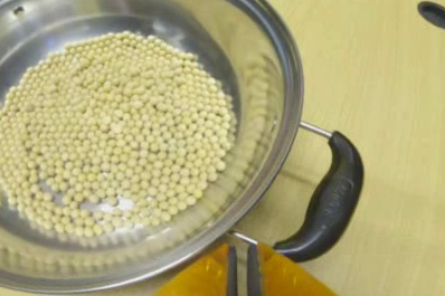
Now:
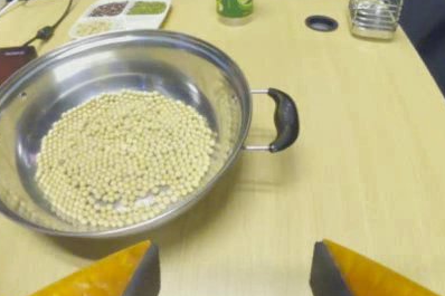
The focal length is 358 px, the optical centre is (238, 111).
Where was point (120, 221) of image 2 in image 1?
[48, 222]
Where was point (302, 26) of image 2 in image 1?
[412, 11]
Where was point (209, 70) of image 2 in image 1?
[256, 44]
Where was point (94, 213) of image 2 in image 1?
[26, 196]
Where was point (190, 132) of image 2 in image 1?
[203, 133]
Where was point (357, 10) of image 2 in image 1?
out of view
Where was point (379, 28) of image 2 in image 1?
out of view
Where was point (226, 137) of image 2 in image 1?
[245, 156]
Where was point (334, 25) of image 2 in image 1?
out of view
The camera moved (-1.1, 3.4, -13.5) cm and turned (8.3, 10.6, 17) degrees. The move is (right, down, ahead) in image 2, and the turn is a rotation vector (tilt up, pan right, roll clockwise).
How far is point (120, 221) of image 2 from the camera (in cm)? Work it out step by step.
In image 1: (48, 222)
Lens distortion: too large to triangulate
Depth by eye ≈ 28.8 cm
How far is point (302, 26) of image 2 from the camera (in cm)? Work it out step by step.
In image 1: (412, 11)
Lens distortion: too large to triangulate
Depth by eye ≈ 57.2 cm
